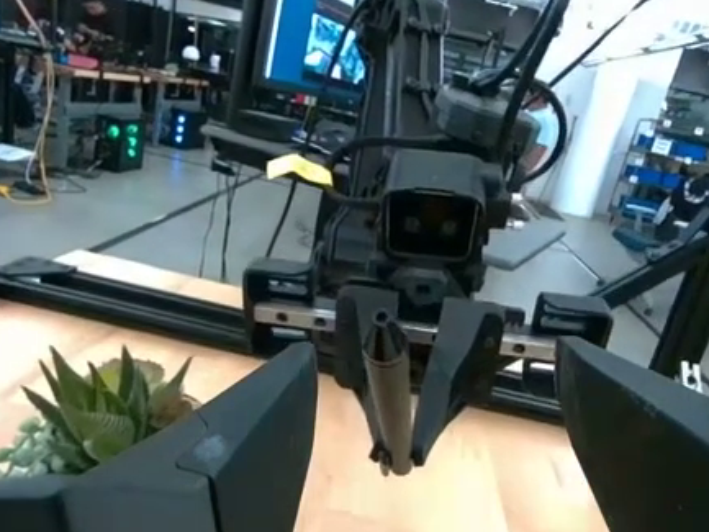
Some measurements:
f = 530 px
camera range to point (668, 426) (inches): 3
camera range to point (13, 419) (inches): 16
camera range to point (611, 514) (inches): 3
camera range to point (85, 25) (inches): 180
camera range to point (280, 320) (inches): 11
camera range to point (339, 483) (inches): 16
